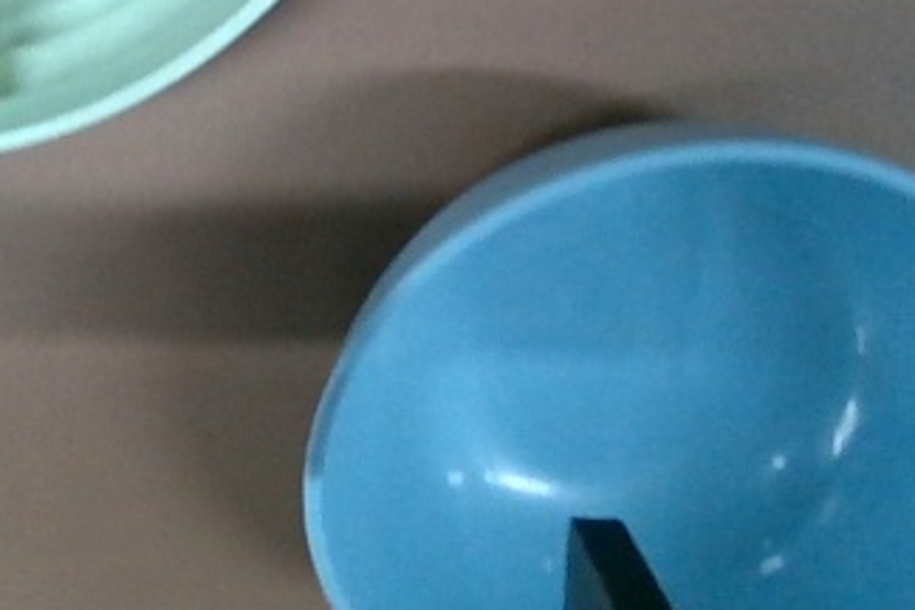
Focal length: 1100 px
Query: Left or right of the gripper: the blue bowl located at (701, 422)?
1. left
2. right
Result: 2. right
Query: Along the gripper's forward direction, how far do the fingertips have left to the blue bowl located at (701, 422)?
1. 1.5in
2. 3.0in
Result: 2. 3.0in
